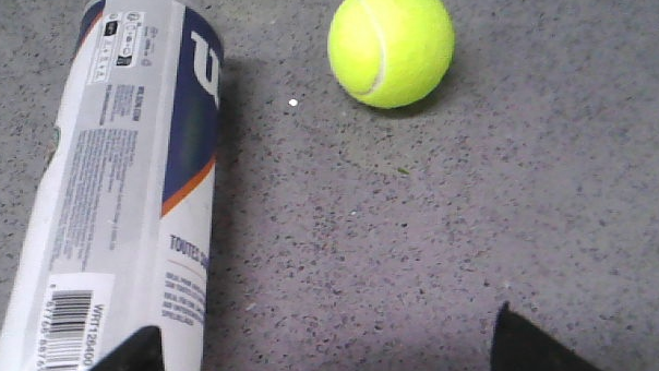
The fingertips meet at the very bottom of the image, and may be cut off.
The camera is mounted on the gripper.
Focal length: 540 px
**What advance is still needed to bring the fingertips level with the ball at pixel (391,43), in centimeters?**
17.6 cm.

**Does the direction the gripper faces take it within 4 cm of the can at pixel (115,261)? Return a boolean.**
False

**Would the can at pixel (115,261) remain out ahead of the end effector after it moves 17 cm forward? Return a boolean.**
False

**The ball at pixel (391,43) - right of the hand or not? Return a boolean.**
True

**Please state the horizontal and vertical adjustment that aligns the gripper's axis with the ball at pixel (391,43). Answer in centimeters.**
Right: 3.1 cm, then up: 5.5 cm.

